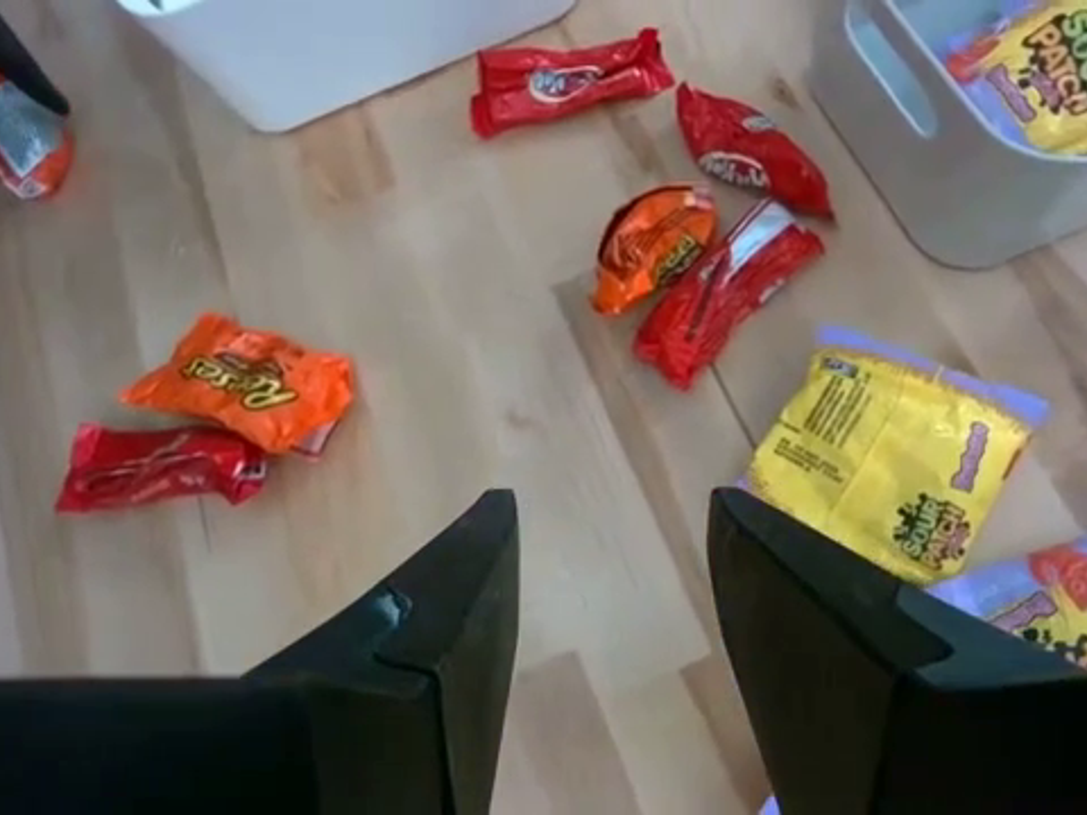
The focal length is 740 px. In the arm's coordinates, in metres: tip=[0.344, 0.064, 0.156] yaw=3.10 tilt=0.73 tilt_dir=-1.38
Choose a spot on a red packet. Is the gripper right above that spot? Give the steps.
Red packet: at (771, 247)
Going straight down, the gripper lands at: (687, 610)
Error right in the picture: about 0.039 m
Error up in the picture: about 0.132 m
Picture right, in the arm's axes = (cos(yaw), sin(yaw)) = (cos(3.10), sin(3.10)) = (-0.999, 0.042)
Picture up, in the arm's axes = (-sin(yaw), cos(yaw)) = (-0.042, -0.999)
Move = error right * picture right + error up * picture up = 0.039 * (-0.999, 0.042) + 0.132 * (-0.042, -0.999) = (-0.045, -0.130) m
New position = tip + move = (0.344, 0.064) + (-0.045, -0.130) = (0.299, -0.066) m
Length of the move = sqrt((-0.045)^2 + (-0.130)^2) = 0.138 m
Lined up (within 0.02 m)? 0.138 >= 0.02, so no
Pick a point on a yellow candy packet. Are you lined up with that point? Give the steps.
Yellow candy packet: at (895, 440)
Going straight down, the gripper lands at: (687, 610)
Error right in the picture: about 0.074 m
Error up in the picture: about 0.054 m
Picture right, in the arm's axes = (cos(yaw), sin(yaw)) = (cos(3.10), sin(3.10)) = (-0.999, 0.042)
Picture up, in the arm's axes = (-sin(yaw), cos(yaw)) = (-0.042, -0.999)
Move = error right * picture right + error up * picture up = 0.074 * (-0.999, 0.042) + 0.054 * (-0.042, -0.999) = (-0.076, -0.051) m
New position = tip + move = (0.344, 0.064) + (-0.076, -0.051) = (0.268, 0.013) m
Length of the move = sqrt((-0.076)^2 + (-0.051)^2) = 0.092 m
Lined up (within 0.02 m)? 0.092 >= 0.02, so no
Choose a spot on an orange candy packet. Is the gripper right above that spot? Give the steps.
Orange candy packet: at (241, 376)
Going straight down, the gripper lands at: (687, 610)
Error right in the picture: about -0.167 m
Error up in the picture: about 0.087 m
Picture right, in the arm's axes = (cos(yaw), sin(yaw)) = (cos(3.10), sin(3.10)) = (-0.999, 0.042)
Picture up, in the arm's axes = (-sin(yaw), cos(yaw)) = (-0.042, -0.999)
Move = error right * picture right + error up * picture up = -0.167 * (-0.999, 0.042) + 0.087 * (-0.042, -0.999) = (0.163, -0.094) m
New position = tip + move = (0.344, 0.064) + (0.163, -0.094) = (0.507, -0.030) m
Length of the move = sqrt(0.163^2 + (-0.094)^2) = 0.188 m
Lined up (within 0.02 m)? 0.188 >= 0.02, so no
